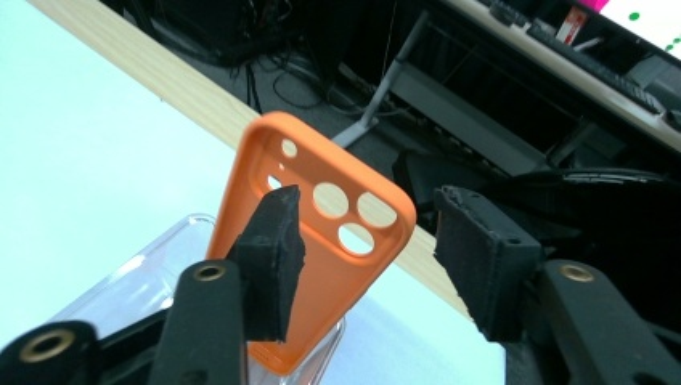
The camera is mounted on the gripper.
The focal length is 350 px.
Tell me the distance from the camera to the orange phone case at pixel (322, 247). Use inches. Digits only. 6.1
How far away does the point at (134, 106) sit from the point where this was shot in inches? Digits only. 12.7
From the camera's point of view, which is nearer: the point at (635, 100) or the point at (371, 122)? point at (635, 100)
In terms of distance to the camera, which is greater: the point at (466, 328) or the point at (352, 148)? point at (352, 148)
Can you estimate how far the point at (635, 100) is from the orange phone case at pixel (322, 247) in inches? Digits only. 48.0
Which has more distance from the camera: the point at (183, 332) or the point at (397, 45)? point at (397, 45)
